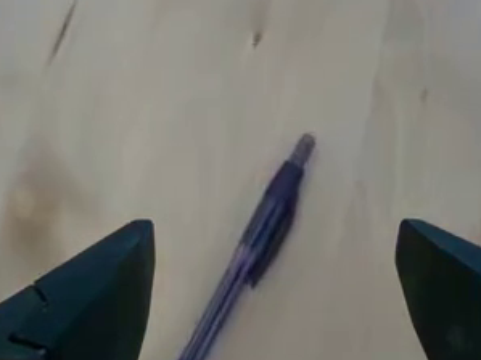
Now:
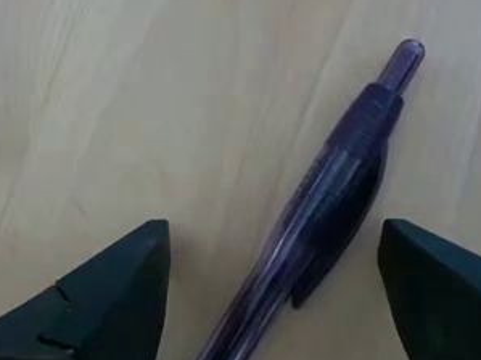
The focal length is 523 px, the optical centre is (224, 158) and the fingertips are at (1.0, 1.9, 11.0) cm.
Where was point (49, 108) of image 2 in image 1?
[114, 186]
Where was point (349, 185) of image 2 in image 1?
[277, 219]
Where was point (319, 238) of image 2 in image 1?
[262, 248]
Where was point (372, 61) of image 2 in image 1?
[286, 148]
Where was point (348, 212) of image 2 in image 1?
[277, 234]
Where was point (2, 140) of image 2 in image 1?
[89, 205]
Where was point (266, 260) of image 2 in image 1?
[234, 260]
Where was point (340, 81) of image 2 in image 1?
[270, 161]
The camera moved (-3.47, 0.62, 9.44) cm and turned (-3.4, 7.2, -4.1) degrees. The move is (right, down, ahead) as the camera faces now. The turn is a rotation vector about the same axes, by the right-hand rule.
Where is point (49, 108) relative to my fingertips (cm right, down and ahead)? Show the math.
Same point in image 1: (114, 186)
Lens distortion: small
Corrected for the turn = (114, 186) rotated by (3.4, -7.2, 4.1) degrees = (43, 145)
Shift in y = 145 - 108 = 37 px
Pixels from centre = 145 - 158 = -13 px
Depth = (focal length × move down - pixels from centre × move ahead) / shift = (523 × 0.62 - (-13) × 9.44) / 37 = (324.26 - (-122.72)) / 37 = 446.98 / 37 = 12.1 cm
Right of the camera = (x - centre x) × depth / focal length = (49 - 224) × 12.1 / 523 = -4.0 cm
Down from the camera = (y - centre y) × depth / focal length = (108 - 158) × 12.1 / 523 = -1.2 cm
From the fingertips = (right, down, depth) - fingertips = (-4.0, -1.2, 12.1) - (1.0, 1.9, 11.0) = (-5.0, -3.1, 1.1) cm
If I closed now, would that point be between the fingertips? no
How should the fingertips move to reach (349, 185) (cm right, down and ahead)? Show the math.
Same point in image 1: (277, 219)
Lens distortion: small
Corrected for the turn = (277, 219) rotated by (3.4, -7.2, 4.1) degrees = (208, 189)
Shift in x = 208 - 349 = -141 px
Pixels from centre = 208 - 224 = -16 px
Depth = (focal length × move right - pixels from centre × move ahead) / shift = (523 × (-3.47) - (-16) × 9.44) / (-141) = (-1814.81 - (-151.04)) / (-141) = -1663.77 / (-141) = 11.8 cm
Right of the camera = (x - centre x) × depth / focal length = (349 - 224) × 11.8 / 523 = 2.8 cm
Down from the camera = (y - centre y) × depth / focal length = (185 - 158) × 11.8 / 523 = 0.6 cm
From the fingertips = (right, down, depth) - fingertips = (2.8, 0.6, 11.8) - (1.0, 1.9, 11.0) = (1.8, -1.3, 0.8) cm
If I closed now, would that point be between the fingertips? maybe
